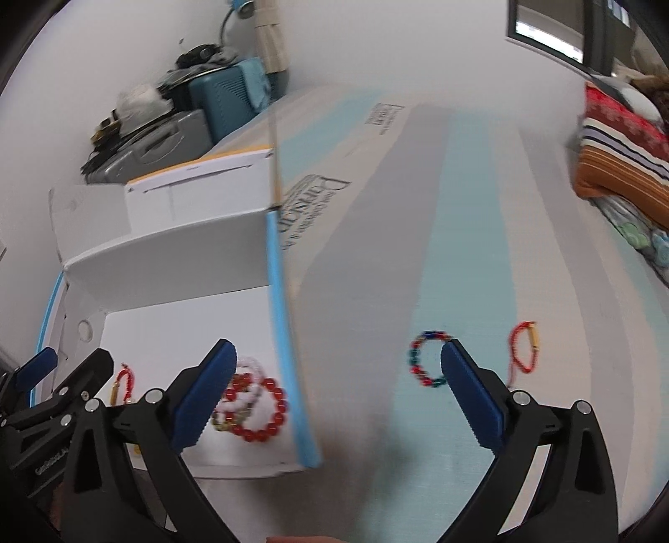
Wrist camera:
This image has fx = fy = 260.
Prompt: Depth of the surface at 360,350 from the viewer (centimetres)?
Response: 27.4cm

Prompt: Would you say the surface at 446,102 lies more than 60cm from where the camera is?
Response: yep

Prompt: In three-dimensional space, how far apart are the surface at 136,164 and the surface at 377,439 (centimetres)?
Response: 83.4cm

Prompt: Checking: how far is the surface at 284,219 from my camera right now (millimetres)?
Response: 428mm

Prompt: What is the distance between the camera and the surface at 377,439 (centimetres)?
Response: 21.2cm

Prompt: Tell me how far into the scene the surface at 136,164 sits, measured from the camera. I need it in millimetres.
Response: 513mm

